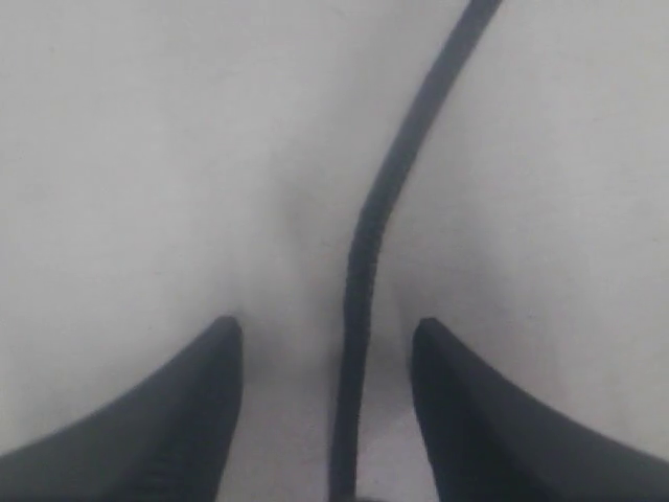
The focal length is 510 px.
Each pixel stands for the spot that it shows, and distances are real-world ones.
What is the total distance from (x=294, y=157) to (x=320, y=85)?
19 millimetres

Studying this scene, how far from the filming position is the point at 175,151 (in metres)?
0.127

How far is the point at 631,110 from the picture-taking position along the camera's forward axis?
0.124m

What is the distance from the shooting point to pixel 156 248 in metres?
0.128

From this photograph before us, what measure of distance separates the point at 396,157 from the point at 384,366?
0.170 ft

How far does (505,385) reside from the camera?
0.087m

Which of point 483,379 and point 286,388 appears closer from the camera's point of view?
point 483,379

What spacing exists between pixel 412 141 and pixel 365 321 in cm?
4.6

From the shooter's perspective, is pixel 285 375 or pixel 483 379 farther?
pixel 285 375

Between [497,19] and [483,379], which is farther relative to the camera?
[497,19]

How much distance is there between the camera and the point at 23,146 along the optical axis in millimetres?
129

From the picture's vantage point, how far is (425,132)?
0.126 meters

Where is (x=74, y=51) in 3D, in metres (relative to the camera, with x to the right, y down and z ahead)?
(-0.063, -0.043, 0.127)

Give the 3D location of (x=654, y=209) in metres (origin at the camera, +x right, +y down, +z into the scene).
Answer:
(0.077, -0.004, 0.125)

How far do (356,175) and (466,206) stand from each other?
0.092ft

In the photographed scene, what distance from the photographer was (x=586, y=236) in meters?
0.126

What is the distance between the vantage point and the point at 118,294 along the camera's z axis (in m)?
0.129
